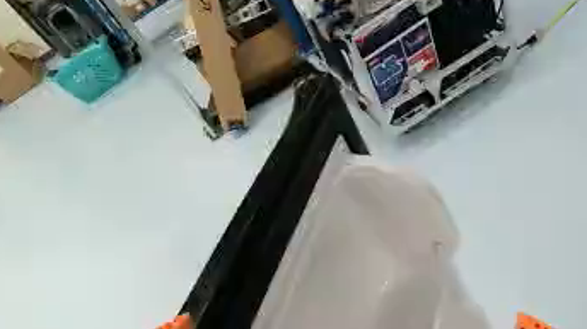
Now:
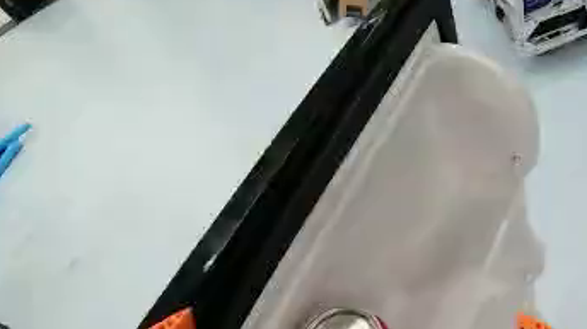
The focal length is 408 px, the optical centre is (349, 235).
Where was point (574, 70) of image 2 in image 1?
[435, 140]
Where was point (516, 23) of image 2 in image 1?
[377, 111]
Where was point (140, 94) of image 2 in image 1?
[26, 244]
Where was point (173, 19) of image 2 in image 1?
[53, 163]
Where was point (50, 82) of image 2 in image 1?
out of view
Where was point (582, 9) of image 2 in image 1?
[426, 92]
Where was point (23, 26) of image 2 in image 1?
out of view
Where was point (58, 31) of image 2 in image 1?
out of view
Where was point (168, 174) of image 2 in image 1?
[69, 321]
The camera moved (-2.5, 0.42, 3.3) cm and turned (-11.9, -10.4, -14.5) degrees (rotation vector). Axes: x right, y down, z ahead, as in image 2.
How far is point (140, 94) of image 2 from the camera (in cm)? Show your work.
Match in image 1: (26, 244)
Lens distortion: small
Without the rotation = (26, 244) rotated by (11.9, 10.4, 14.5) degrees = (141, 96)
Parallax in y = 96 − 94 = 2 px, too small to triangulate
Depth by eye ≈ 252.0 cm
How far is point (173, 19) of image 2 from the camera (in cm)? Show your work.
Match in image 1: (53, 163)
Lens distortion: small
Without the rotation = (53, 163) rotated by (11.9, 10.4, 14.5) degrees = (172, 22)
Parallax in y = 22 − 19 = 3 px, too small to triangulate
Depth by eye ≈ 312.0 cm
